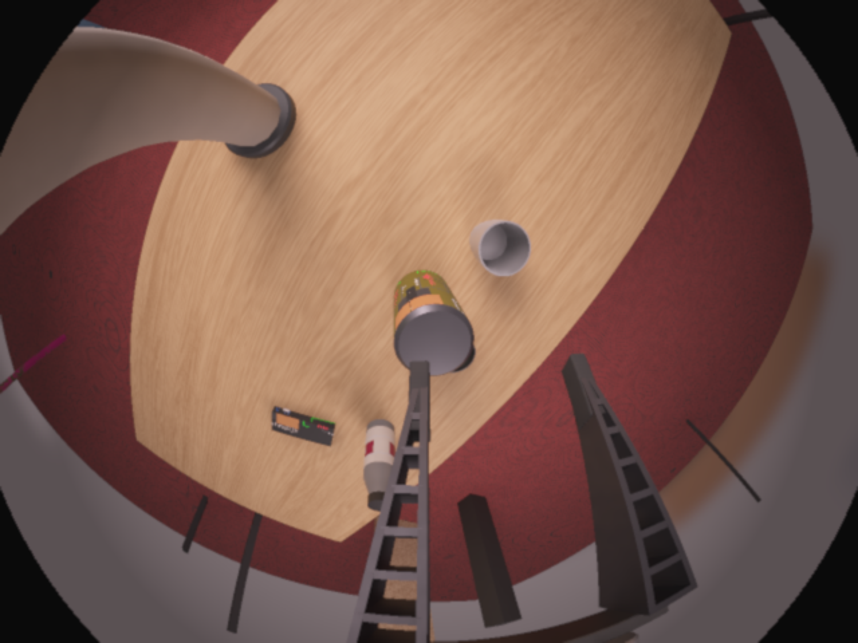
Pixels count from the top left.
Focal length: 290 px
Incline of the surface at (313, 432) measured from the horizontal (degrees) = 1 degree
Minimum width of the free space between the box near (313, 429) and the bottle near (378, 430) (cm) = 4.8 cm
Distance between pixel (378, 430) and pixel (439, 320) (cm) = 24.1 cm
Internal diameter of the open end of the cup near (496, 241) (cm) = 5.2 cm
